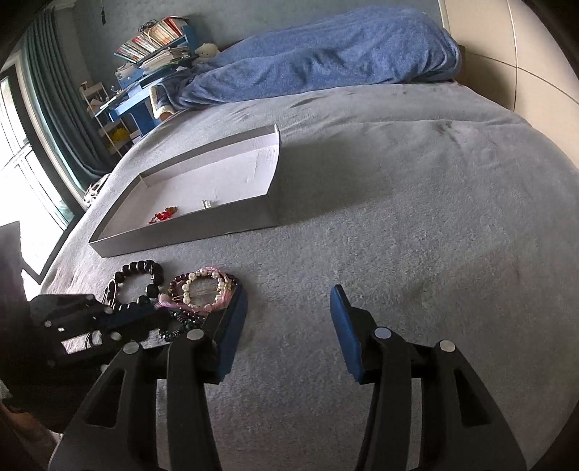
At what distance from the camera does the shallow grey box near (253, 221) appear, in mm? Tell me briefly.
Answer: I'd say 204 mm.
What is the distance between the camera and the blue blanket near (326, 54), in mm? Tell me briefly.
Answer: It's 648 mm away.
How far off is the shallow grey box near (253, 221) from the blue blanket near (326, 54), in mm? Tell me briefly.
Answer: About 852 mm apart.
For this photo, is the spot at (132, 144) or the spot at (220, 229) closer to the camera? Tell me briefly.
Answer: The spot at (220, 229).
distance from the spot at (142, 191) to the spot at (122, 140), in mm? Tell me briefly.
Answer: 1984 mm
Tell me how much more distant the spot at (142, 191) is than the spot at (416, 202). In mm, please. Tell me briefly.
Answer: Roughly 181 mm farther from the camera.
